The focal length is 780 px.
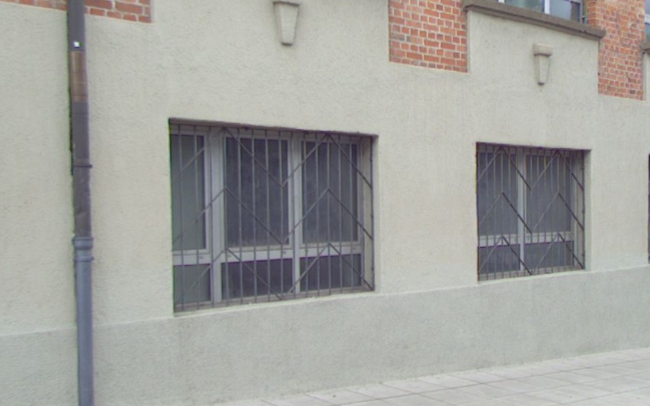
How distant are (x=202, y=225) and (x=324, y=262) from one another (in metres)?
1.39

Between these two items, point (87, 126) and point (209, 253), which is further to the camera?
point (209, 253)

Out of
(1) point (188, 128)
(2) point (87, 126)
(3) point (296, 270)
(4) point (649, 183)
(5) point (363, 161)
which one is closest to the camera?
(2) point (87, 126)

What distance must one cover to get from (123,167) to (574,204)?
653cm

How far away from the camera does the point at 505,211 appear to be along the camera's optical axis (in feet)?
31.3

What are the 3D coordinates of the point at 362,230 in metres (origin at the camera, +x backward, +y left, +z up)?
(-8.10, -0.40, -0.28)

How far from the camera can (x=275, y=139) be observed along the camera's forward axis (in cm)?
751

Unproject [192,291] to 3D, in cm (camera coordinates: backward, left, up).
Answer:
(-713, 120, -78)

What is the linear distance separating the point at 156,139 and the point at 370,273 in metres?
2.79

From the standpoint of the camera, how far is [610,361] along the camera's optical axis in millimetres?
9609

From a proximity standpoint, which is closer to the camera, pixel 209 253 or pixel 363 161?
pixel 209 253

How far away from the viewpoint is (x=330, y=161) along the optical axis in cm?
788

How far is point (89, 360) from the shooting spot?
592cm

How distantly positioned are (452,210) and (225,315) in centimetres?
308

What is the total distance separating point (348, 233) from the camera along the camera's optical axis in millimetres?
8113

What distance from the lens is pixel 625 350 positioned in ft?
34.8

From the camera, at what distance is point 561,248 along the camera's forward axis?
33.2ft

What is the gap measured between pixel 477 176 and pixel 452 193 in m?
0.46

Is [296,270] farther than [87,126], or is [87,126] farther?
[296,270]

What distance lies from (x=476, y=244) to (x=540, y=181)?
1568 millimetres

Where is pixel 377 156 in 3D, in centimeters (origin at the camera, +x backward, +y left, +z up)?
(-805, -55, 46)

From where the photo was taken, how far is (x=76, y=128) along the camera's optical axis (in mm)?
5969

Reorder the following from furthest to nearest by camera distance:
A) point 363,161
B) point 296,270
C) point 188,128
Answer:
point 363,161, point 296,270, point 188,128
